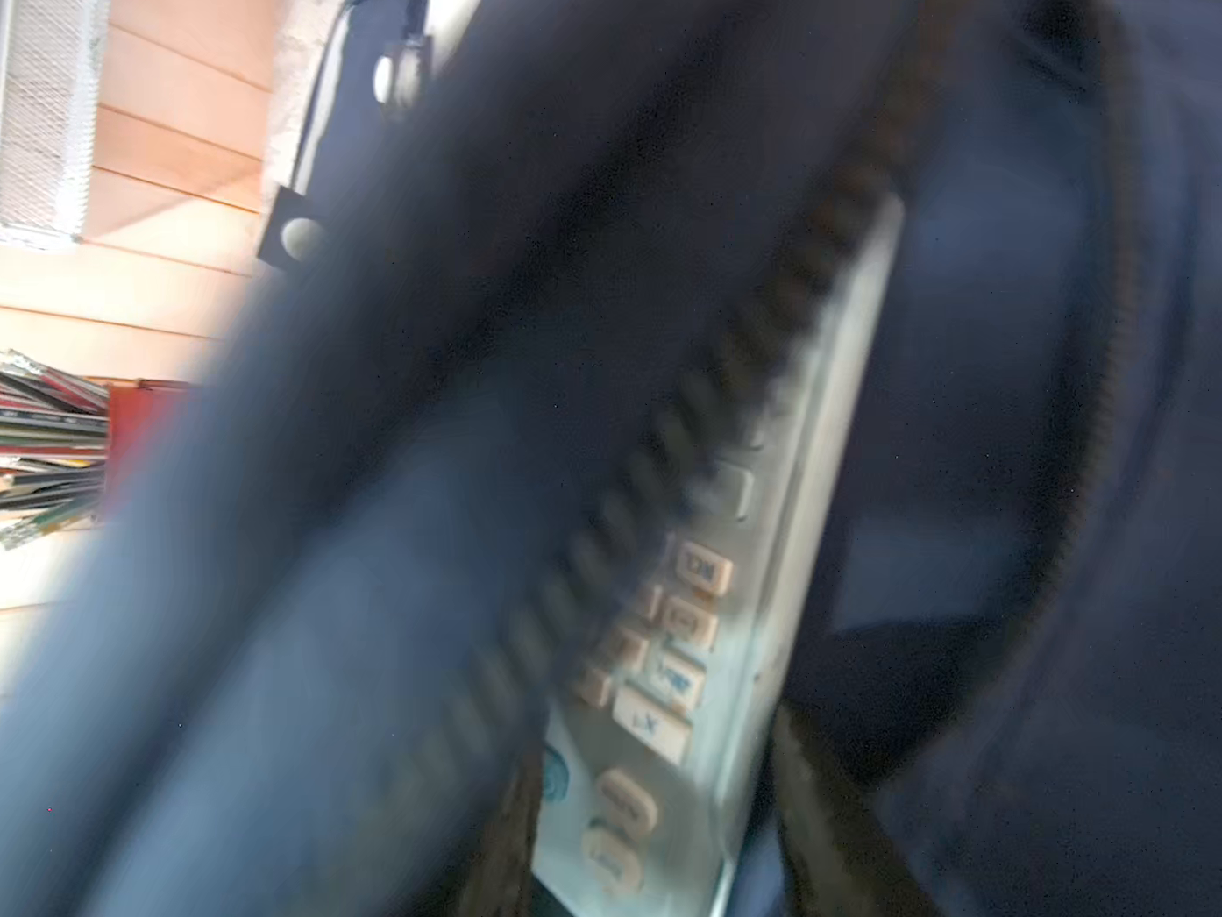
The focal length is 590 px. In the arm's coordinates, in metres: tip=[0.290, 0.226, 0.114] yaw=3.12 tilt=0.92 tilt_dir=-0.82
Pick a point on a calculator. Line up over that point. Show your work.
Calculator: at (726, 613)
Spot straight below the gripper: (647, 733)
Gap right in the image ~ 0.016 m
Gap up in the image ~ 0.019 m
Image right, in the arm's axes = (cos(yaw), sin(yaw)) = (cos(3.12), sin(3.12)) = (-1.000, 0.022)
Image up, in the arm's axes = (-sin(yaw), cos(yaw)) = (-0.022, -1.000)
Move = gap right * image right + gap up * image up = 0.016 * (-1.000, 0.022) + 0.019 * (-0.022, -1.000) = (-0.016, -0.019) m
Goal = tip + move = (0.290, 0.226) + (-0.016, -0.019) = (0.274, 0.207) m
Distance to move = sqrt((-0.016)**2 + (-0.019)**2) = 0.025 m
Lined up before moving (within 0.02 m)? 0.025 >= 0.02, so no
